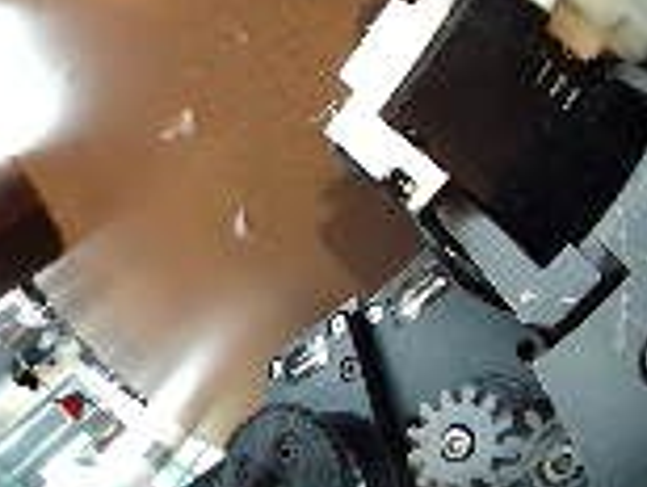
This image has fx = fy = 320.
Compared with the point at 174,174, is the point at 312,73 farther from the camera? Format: JSON
Answer: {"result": false}
Which one is farther, camera-wise: the point at 287,86 or the point at 245,363? Format: JSON
Answer: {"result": "point at 245,363"}
Is the point at 207,367 or is the point at 338,253 the farther one from the camera? Format: JSON
Answer: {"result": "point at 207,367"}
Could you tell me how far apart the point at 245,363 and the point at 207,367 really are (mm)? Format: JSON
Answer: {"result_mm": 56}
Give me the range from the camera to the point at 2,186. Answer in mm. Format: JSON
Answer: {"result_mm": 176}
Not the pixel distance, the real one: how far is the point at 174,174 from the point at 287,86 (mm)? Format: JSON
Answer: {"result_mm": 65}
